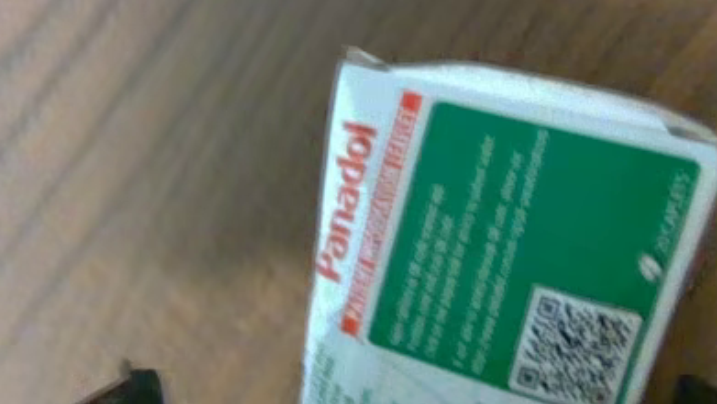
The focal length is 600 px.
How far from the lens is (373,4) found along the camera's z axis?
11.3 cm

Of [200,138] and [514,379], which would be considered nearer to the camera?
[514,379]

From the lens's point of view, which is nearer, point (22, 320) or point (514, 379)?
point (514, 379)

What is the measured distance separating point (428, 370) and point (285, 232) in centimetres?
5.6

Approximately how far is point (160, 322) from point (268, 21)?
7.4 centimetres

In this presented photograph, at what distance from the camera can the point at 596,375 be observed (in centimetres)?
7.1

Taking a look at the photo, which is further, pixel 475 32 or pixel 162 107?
pixel 162 107

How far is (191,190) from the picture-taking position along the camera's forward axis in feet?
0.447

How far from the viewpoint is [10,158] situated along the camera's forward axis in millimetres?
161

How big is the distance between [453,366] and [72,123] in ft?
0.381

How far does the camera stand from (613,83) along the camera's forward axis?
3.75 inches

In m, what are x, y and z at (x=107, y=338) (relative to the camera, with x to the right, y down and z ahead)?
(-0.061, 0.034, 0.153)

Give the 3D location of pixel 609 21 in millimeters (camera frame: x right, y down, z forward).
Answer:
(42, -30, 95)

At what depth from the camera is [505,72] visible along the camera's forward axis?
10.1cm

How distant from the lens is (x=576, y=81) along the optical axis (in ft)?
0.321

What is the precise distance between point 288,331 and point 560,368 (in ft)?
0.228

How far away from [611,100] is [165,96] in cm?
9.5

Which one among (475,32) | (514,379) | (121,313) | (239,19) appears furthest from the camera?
(121,313)

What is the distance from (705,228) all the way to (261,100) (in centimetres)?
8.7

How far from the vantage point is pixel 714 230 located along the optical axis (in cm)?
9.0

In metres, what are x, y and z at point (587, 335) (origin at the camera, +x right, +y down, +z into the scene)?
(0.028, 0.016, 0.070)

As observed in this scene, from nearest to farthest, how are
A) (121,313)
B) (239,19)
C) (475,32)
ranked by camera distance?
(475,32) → (239,19) → (121,313)

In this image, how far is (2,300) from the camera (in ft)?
0.552
